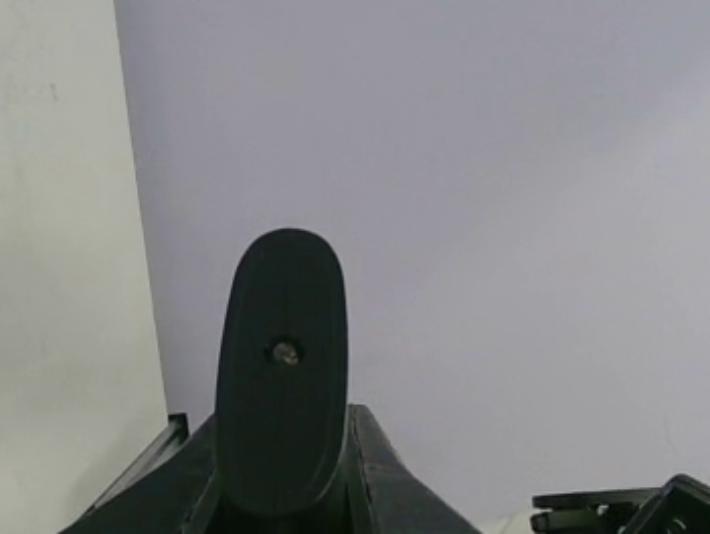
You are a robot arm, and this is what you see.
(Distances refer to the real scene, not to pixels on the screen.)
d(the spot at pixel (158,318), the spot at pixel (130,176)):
0.16 metres.
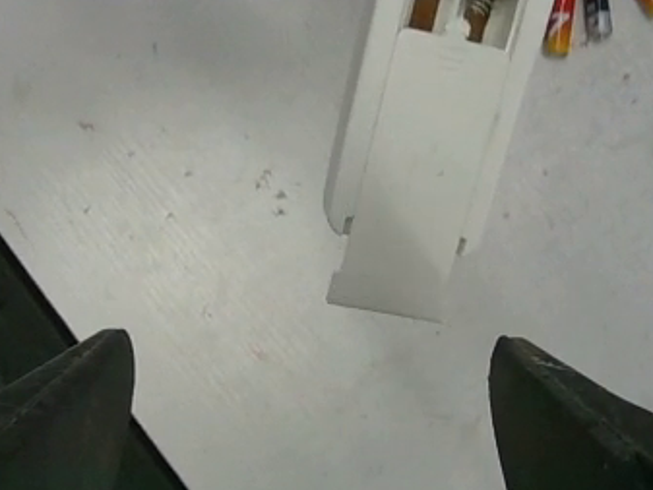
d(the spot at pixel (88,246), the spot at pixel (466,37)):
0.26 metres.
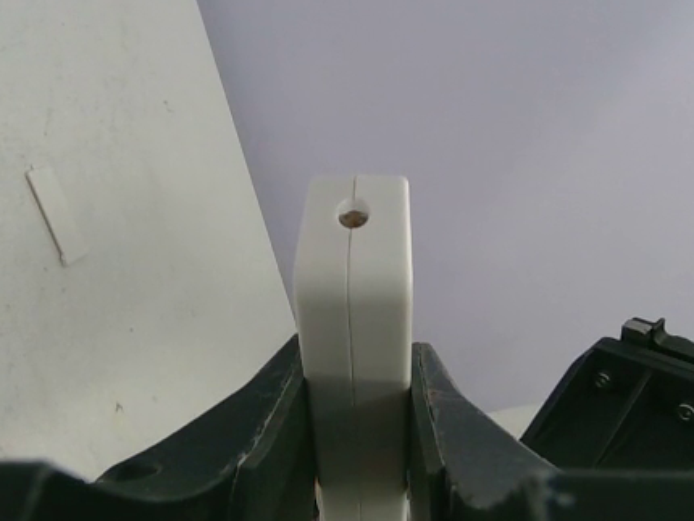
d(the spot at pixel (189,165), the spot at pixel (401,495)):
0.55 metres.
